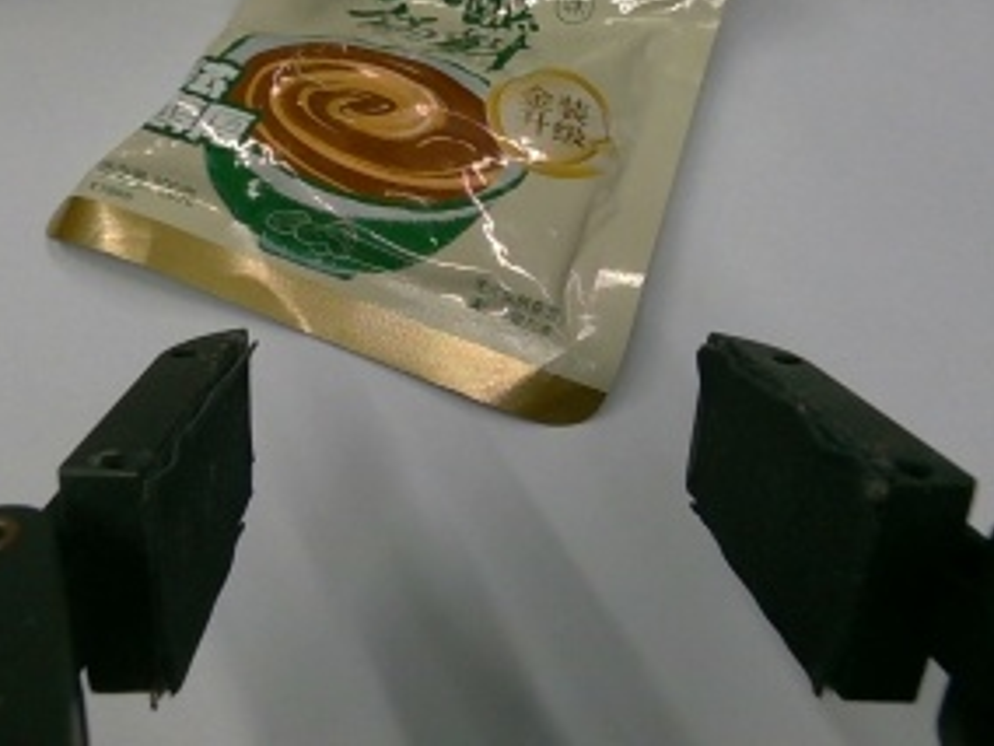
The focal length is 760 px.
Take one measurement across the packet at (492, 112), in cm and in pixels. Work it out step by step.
True size ≈ 12.1 cm
Edge pixels: (228, 25), (673, 173)
Size in pixels = √((673 − 228)² + (173 − 25)²) = 469 px
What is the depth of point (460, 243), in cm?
16.2
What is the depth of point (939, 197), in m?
0.169
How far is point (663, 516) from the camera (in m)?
0.136
